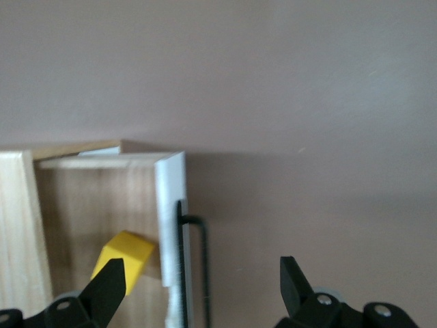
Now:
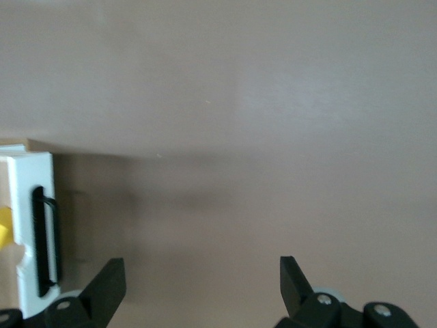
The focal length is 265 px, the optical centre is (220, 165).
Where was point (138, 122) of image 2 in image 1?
[273, 107]
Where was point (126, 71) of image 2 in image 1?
[257, 40]
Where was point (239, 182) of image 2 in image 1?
[416, 177]
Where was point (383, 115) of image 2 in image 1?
out of view
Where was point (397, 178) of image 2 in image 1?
out of view
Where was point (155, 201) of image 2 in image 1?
[296, 209]
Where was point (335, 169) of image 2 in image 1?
out of view
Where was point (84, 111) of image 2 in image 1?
[197, 98]
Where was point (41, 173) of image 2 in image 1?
[179, 180]
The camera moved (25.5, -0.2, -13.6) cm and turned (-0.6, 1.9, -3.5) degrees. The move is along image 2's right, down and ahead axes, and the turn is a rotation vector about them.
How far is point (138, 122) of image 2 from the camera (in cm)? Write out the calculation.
Match in image 1: (273, 107)
Lens distortion: small
With the camera's turn undone = (273, 107) rotated by (0.6, -1.9, 3.5) degrees = (268, 108)
Disparity in x = 268 - 138 = 130 px
Pixels from centre = 268 - 220 = 48 px
Depth = (focal length · move right - pixels from centre · move ahead) / disparity = (265 · 25.5 - 48 · (-13.6)) / 130 = (6757.5 - (-652.8)) / 130 = 7410.3 / 130 = 57.0 cm
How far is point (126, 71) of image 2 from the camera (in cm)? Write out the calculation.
Match in image 1: (257, 40)
Lens distortion: small
With the camera's turn undone = (257, 40) rotated by (0.6, -1.9, 3.5) degrees = (256, 39)
Disparity in x = 256 - 126 = 130 px
Pixels from centre = 256 - 220 = 36 px
Depth = (focal length · move right - pixels from centre · move ahead) / disparity = (265 · 25.5 - 36 · (-13.6)) / 130 = (6757.5 - (-489.6)) / 130 = 7247.1 / 130 = 55.7 cm
